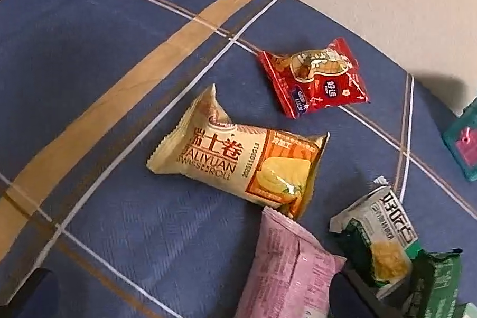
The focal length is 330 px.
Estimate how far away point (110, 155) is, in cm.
20.6
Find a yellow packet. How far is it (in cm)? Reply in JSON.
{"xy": [262, 166], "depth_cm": 18.4}
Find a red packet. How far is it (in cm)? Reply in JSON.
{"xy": [309, 80], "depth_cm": 23.7}
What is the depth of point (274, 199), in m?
0.191
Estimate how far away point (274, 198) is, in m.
0.191
